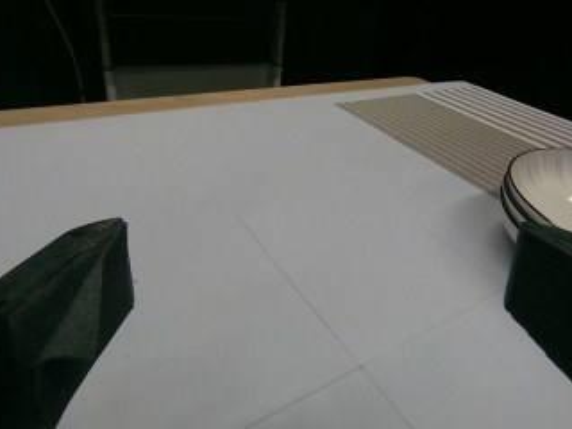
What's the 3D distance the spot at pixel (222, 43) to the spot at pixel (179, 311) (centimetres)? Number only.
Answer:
164.8
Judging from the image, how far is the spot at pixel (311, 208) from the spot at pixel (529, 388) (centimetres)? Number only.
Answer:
17.1
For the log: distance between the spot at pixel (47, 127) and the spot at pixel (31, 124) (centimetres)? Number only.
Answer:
3.5
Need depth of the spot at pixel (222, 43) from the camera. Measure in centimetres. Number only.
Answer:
164.0
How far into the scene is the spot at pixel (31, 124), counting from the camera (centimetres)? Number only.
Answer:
37.7
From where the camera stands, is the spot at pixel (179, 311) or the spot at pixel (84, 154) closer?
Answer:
spot at pixel (179, 311)
